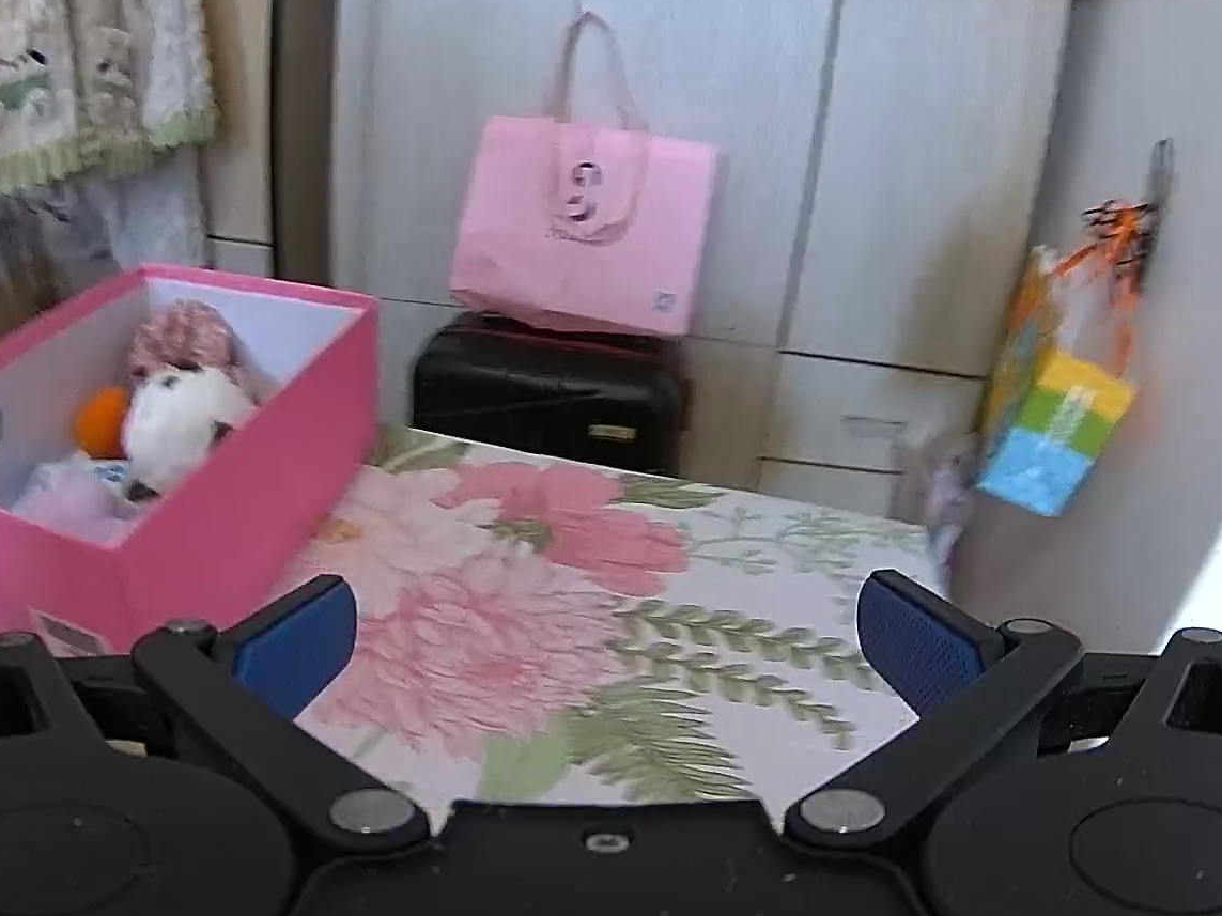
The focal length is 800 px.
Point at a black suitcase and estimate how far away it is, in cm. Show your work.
Location: (601, 399)
Edge pixels: (413, 372), (687, 411)
Apparent span = sqrt((687 - 413)^2 + (411 - 372)^2) = 277 px
Physical span: about 35.0 cm
Distance from the camera = focal length * physical span / apparent span = 800 * 35.0 / 277 = 101.1 cm
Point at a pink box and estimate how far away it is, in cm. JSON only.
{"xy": [215, 543], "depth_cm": 33.9}
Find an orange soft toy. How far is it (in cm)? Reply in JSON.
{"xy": [102, 413], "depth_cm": 45.1}
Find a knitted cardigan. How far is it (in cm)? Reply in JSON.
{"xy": [48, 56], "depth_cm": 80.2}
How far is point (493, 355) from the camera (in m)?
1.009
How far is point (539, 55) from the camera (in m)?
1.007
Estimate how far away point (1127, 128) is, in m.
0.781
